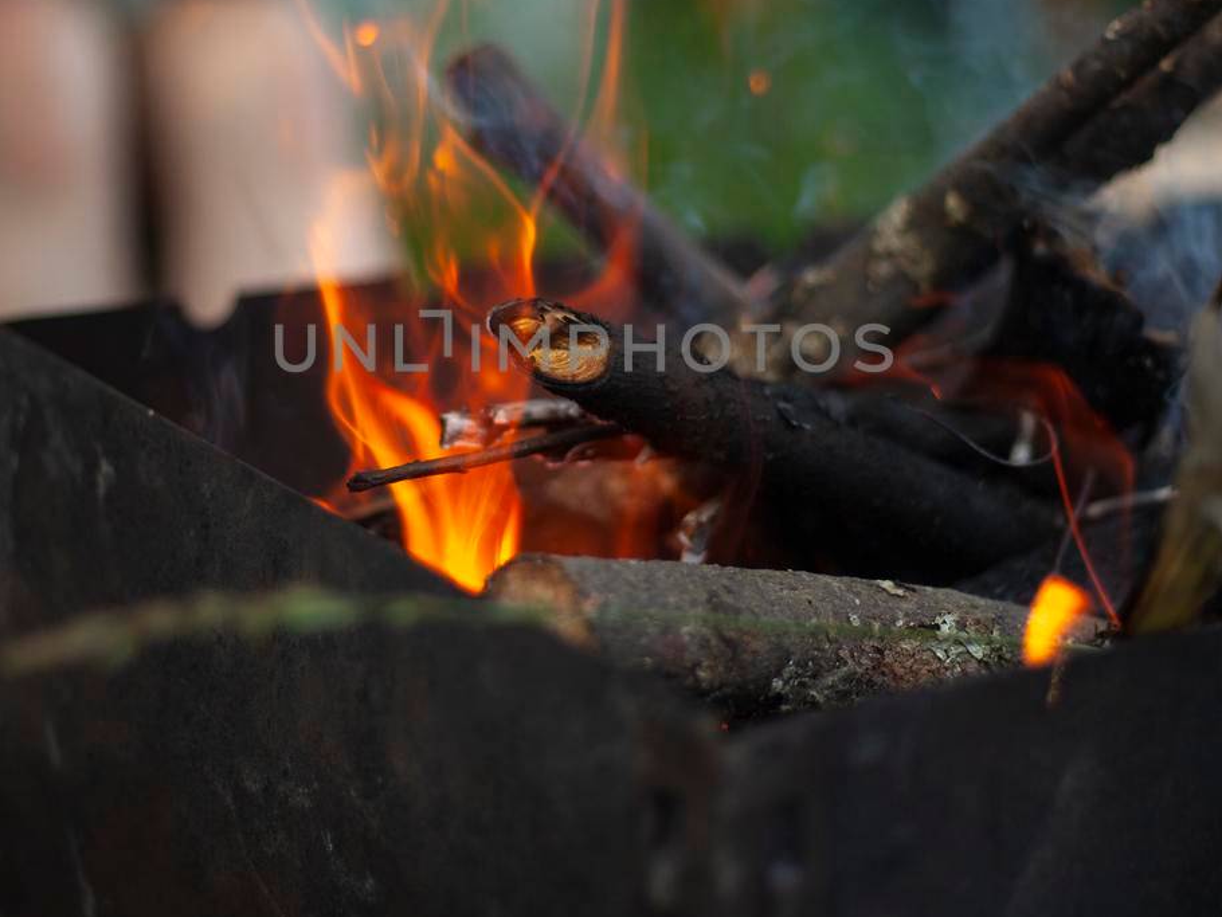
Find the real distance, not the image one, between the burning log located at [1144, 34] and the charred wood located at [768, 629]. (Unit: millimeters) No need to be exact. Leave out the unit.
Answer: 214
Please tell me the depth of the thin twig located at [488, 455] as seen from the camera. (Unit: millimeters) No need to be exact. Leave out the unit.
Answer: 842
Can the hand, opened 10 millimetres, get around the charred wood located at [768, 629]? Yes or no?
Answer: No
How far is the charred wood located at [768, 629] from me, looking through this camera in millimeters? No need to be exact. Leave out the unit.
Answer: 759
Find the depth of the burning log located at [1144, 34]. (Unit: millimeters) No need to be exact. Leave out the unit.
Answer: 862
